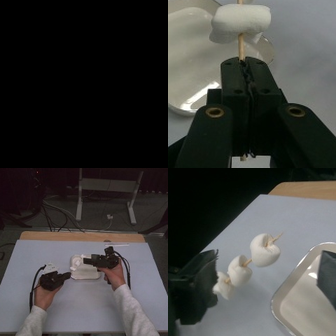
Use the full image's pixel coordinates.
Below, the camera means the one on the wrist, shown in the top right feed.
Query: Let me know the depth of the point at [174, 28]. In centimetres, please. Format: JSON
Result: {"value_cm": 26.7}
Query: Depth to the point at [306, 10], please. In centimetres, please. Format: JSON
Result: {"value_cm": 39.4}
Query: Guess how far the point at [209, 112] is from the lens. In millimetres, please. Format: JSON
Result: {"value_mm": 74}
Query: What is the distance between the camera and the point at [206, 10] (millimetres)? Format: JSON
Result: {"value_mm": 304}
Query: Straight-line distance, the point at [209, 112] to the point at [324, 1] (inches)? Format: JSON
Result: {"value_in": 16.8}
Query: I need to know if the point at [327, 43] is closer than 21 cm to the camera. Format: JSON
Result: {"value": false}
